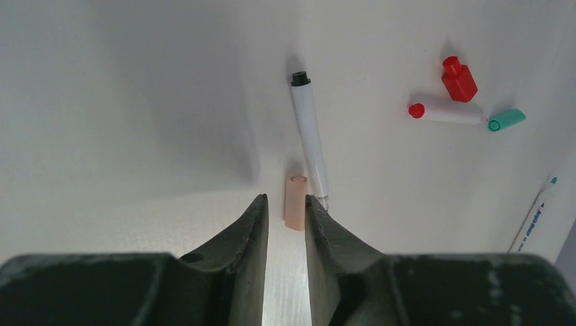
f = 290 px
The cap seen at (295, 202) lies at roughly 0.166 meters from the camera.
Seen from the camera, the pen seen at (309, 136) lies at a depth of 0.154 meters.
Seen from the camera, of the table seen at (136, 102) and point (354, 202) the further one is point (354, 202).
Comparing how far point (475, 27) and point (52, 34) are from the camera, the farther is point (475, 27).
